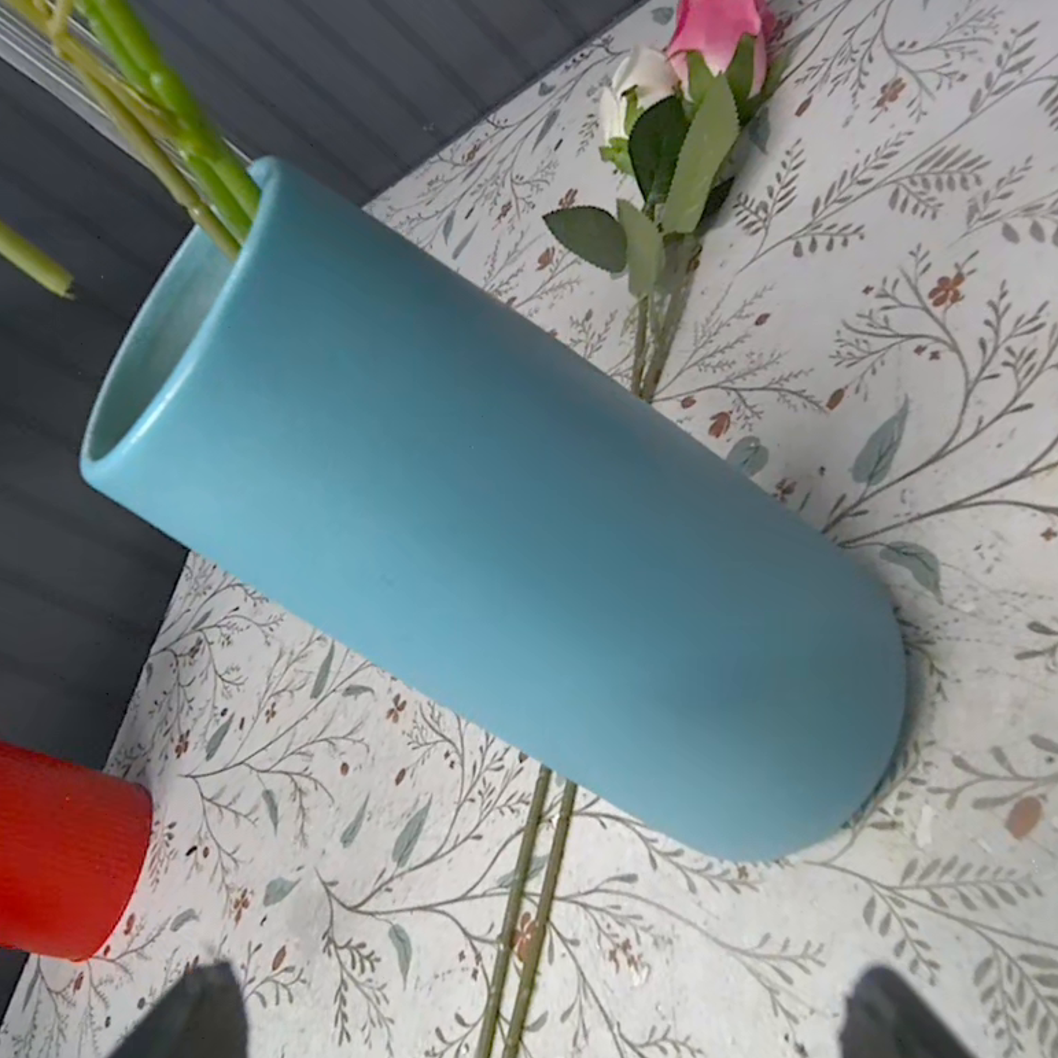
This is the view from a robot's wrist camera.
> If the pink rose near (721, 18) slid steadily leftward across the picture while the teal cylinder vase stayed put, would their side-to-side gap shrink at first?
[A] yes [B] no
A
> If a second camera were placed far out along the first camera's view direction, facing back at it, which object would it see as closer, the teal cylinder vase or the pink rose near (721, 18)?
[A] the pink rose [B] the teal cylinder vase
A
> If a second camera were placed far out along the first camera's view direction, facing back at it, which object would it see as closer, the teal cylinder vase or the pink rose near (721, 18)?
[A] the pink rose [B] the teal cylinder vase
A
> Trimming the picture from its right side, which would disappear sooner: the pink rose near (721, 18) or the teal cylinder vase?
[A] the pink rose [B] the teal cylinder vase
A
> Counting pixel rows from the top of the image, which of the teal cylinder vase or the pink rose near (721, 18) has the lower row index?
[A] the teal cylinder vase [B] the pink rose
B
